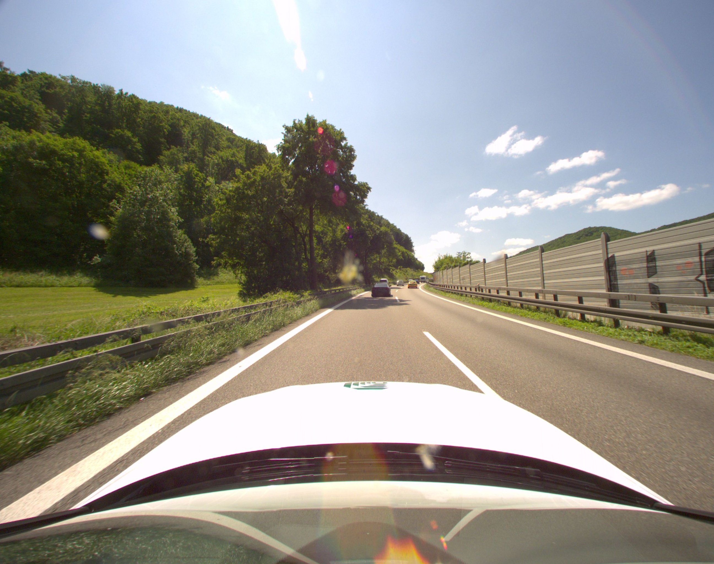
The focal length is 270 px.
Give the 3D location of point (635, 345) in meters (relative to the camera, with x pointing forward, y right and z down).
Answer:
(6.24, 6.39, 1.50)

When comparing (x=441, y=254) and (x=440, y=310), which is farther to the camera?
(x=441, y=254)

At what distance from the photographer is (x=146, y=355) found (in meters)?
4.27

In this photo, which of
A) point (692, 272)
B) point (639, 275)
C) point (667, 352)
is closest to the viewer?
point (667, 352)

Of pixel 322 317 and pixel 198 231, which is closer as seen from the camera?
pixel 322 317

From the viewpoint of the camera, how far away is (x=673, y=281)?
787cm

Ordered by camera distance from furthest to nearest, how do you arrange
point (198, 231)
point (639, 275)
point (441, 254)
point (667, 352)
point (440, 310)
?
point (441, 254) > point (198, 231) > point (440, 310) > point (639, 275) > point (667, 352)

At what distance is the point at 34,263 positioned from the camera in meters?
34.8

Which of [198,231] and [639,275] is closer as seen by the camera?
[639,275]

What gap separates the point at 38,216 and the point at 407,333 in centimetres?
5184

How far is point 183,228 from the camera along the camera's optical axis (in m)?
48.8

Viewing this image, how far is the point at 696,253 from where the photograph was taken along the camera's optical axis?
7279 millimetres

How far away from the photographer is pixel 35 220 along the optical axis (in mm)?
34399

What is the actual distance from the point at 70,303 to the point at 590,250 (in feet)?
121

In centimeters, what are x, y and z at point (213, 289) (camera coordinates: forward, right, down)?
(4138, -2297, 133)

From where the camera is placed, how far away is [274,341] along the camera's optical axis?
6918 millimetres

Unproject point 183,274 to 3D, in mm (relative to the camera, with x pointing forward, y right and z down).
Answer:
(39396, -26308, -906)

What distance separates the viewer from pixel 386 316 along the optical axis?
11.5m

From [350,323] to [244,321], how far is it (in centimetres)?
375

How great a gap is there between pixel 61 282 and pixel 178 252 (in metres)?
11.6

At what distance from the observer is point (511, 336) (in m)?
7.32

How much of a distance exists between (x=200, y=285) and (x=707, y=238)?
48924mm

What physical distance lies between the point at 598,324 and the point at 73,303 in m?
35.9
